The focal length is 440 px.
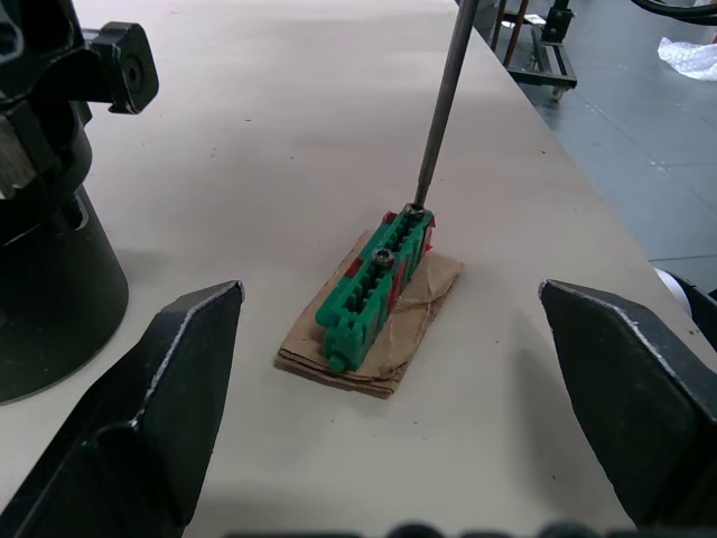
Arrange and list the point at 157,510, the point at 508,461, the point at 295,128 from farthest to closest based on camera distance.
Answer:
the point at 295,128, the point at 508,461, the point at 157,510

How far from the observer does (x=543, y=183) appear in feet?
0.515

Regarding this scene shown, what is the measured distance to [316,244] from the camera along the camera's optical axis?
13.1 cm

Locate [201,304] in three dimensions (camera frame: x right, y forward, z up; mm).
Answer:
(-28, 81, -7)

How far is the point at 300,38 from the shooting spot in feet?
0.835

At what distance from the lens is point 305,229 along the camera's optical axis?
0.446 ft

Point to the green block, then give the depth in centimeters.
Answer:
(374, 289), 9.9 centimeters

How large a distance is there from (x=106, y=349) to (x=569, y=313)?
0.102m

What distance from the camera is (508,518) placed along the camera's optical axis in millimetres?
80

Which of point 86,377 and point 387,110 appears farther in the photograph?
point 387,110

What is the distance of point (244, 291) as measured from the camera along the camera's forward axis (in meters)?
0.117

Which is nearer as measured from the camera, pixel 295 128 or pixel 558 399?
pixel 558 399

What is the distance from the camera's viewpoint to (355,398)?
0.318 ft

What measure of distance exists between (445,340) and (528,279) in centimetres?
3.3

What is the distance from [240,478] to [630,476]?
6.7 centimetres

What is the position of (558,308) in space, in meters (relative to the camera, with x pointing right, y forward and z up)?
(0.042, 0.091, -0.009)

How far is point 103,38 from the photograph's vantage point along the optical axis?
0.226 feet

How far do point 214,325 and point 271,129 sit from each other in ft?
0.379
